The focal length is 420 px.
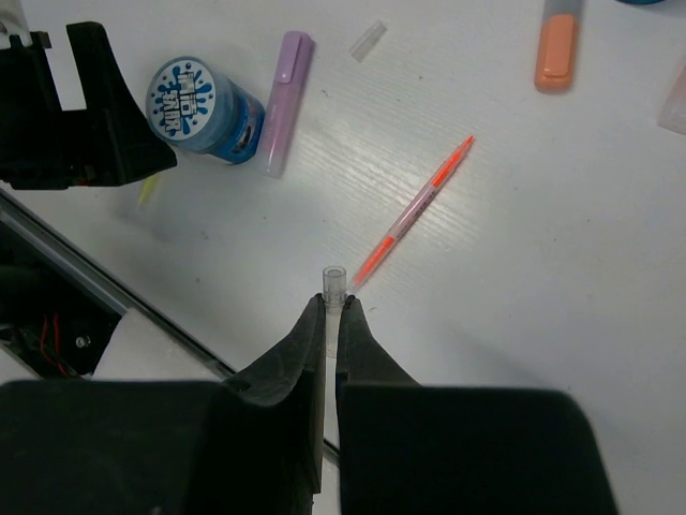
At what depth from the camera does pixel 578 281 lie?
27.9cm

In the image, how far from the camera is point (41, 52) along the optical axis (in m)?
0.24

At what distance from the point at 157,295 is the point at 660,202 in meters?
0.40

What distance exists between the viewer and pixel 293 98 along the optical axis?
1.100 ft

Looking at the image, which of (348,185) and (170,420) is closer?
(170,420)

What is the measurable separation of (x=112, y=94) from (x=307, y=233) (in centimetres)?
16.1

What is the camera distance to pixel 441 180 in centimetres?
30.3

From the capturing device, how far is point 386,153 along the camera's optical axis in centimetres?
32.0

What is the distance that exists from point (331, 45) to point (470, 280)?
214 millimetres

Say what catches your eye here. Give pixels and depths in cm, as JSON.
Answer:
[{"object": "purple marker", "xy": [287, 97], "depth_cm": 33.3}]

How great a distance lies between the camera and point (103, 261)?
399mm

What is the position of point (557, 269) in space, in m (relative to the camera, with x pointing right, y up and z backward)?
(0.139, -0.010, -0.282)

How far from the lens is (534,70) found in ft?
0.95

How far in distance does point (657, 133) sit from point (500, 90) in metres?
0.10

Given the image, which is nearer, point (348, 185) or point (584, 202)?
point (584, 202)

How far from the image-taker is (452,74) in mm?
306

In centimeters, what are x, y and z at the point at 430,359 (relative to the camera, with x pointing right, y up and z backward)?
(5.7, -7.7, -30.6)

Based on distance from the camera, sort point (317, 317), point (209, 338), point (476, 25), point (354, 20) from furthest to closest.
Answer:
point (209, 338) > point (354, 20) > point (476, 25) > point (317, 317)
